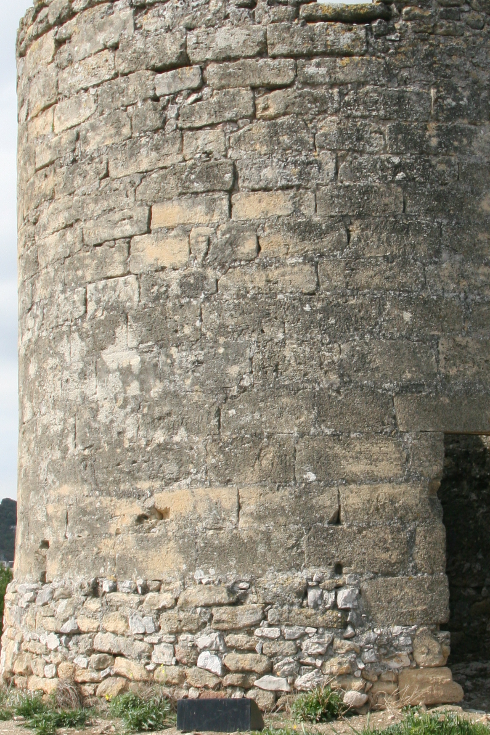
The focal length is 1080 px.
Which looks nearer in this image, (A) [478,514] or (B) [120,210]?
(B) [120,210]

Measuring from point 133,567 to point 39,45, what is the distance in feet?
12.3

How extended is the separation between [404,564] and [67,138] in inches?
141

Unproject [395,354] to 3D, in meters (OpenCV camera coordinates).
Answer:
(0.88, -0.08, 6.24)

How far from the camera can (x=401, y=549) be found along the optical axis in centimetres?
606

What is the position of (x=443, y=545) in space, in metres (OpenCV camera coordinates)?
(1.15, 1.03, 6.16)

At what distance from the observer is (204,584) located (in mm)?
6220

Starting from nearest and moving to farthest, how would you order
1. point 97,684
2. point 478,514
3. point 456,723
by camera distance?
point 456,723
point 97,684
point 478,514

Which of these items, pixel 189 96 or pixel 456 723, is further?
pixel 189 96

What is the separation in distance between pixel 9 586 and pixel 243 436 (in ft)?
8.19

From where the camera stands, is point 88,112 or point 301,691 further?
point 88,112

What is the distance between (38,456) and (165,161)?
86.7 inches

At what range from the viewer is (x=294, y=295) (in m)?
6.32

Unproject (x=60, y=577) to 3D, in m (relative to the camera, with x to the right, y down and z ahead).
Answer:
(-1.18, 1.35, 7.00)

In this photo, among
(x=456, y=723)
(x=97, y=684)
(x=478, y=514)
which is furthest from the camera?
(x=478, y=514)

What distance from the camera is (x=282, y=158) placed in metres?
6.44

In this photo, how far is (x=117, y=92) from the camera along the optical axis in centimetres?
698

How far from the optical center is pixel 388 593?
6007 mm

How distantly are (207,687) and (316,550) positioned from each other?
3.24ft

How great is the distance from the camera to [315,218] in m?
6.36

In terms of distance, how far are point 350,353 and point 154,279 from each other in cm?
132

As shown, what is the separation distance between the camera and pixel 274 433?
6226mm

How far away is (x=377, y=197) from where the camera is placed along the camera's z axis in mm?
6371
